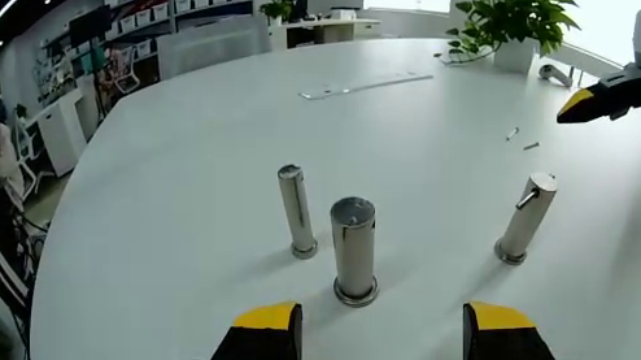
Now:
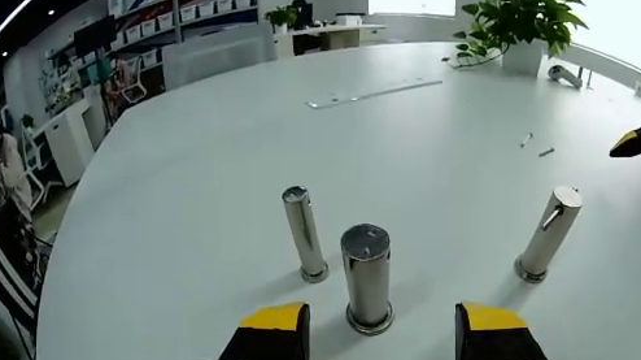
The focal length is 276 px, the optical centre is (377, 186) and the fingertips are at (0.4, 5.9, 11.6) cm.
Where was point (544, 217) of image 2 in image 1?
[520, 199]
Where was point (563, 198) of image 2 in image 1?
[539, 182]
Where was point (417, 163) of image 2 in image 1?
[405, 152]
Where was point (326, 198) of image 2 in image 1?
[319, 184]
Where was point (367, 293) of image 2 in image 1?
[354, 265]
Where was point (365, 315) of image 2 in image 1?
[351, 287]
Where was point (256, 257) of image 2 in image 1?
[249, 236]
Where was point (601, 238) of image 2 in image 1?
[580, 226]
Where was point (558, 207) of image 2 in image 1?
[534, 190]
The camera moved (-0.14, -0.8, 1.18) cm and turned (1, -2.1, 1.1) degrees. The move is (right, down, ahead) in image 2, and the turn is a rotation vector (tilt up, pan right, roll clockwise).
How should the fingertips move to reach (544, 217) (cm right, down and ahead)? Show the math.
Same point in image 1: (520, 199)
Lens distortion: too large to triangulate
Estimated depth: about 13.9 cm
Right of the camera: about 9.7 cm
Down from the camera: about 1.8 cm
Offset = (right, down, depth) - fingertips = (9.7, 1.8, 13.9) - (0.4, 5.9, 11.6) = (9.3, -4.1, 2.3) cm
Is that point where the fingertips would close? no
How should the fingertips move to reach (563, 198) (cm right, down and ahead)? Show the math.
Same point in image 1: (539, 182)
Lens distortion: too large to triangulate
Estimated depth: about 12.5 cm
Right of the camera: about 10.1 cm
Down from the camera: about 0.6 cm
Offset = (right, down, depth) - fingertips = (10.1, 0.6, 12.5) - (0.4, 5.9, 11.6) = (9.7, -5.3, 0.9) cm
Is that point where the fingertips would close? no
